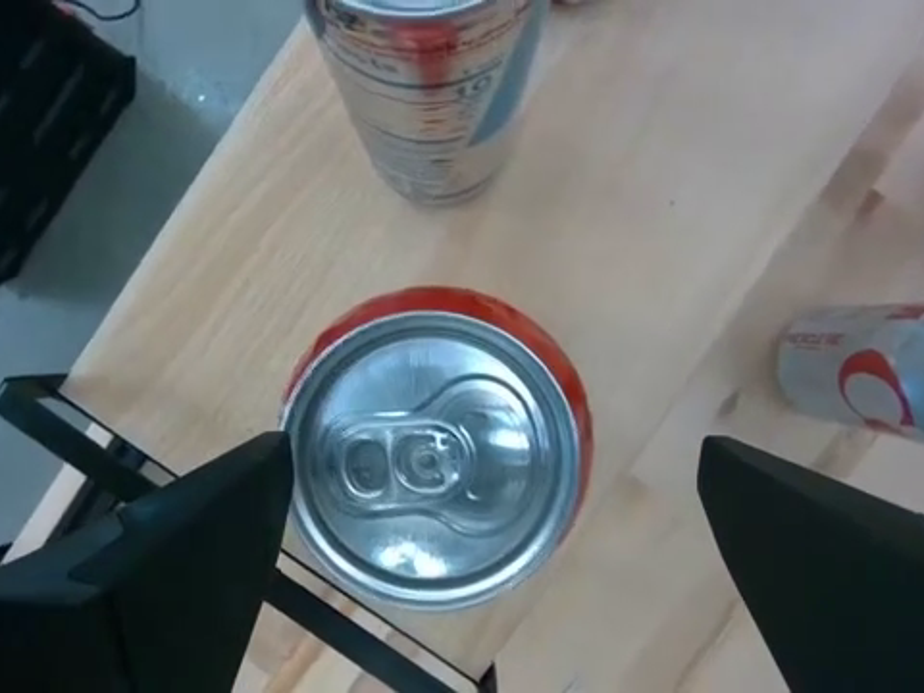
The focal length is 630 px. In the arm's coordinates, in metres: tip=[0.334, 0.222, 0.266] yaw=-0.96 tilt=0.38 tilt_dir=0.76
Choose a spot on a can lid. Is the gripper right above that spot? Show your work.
Can lid: at (428, 422)
Going straight down, the gripper lands at: (497, 456)
Gap right in the picture ~ -0.013 m
Gap up in the picture ~ 0.006 m
Picture right, in the arm's axes = (cos(yaw), sin(yaw)) = (cos(-0.96), sin(-0.96)) = (0.574, -0.819)
Picture up, in the arm's axes = (-sin(yaw), cos(yaw)) = (0.819, 0.574)
Move = gap right * picture right + gap up * picture up = -0.013 * (0.574, -0.819) + 0.006 * (0.819, 0.574) = (-0.003, 0.014) m
Target = tip + move = (0.334, 0.222) + (-0.003, 0.014) = (0.331, 0.236) m
Distance to move = sqrt((-0.003)**2 + 0.014**2) = 0.014 m
Lined up (within 0.02 m)? 0.014 < 0.02, so yes
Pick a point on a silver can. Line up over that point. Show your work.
Silver can: at (428, 58)
Going straight down, the gripper lands at: (497, 456)
Gap right in the picture ~ -0.012 m
Gap up in the picture ~ 0.072 m
Picture right, in the arm's axes = (cos(yaw), sin(yaw)) = (cos(-0.96), sin(-0.96)) = (0.574, -0.819)
Picture up, in the arm's axes = (-sin(yaw), cos(yaw)) = (0.819, 0.574)
Move = gap right * picture right + gap up * picture up = -0.012 * (0.574, -0.819) + 0.072 * (0.819, 0.574) = (0.052, 0.051) m
Target = tip + move = (0.334, 0.222) + (0.052, 0.051) = (0.386, 0.273) m
Distance to move = sqrt(0.052**2 + 0.051**2) = 0.073 m
Lined up before moving (within 0.02 m)? 0.073 >= 0.02, so no
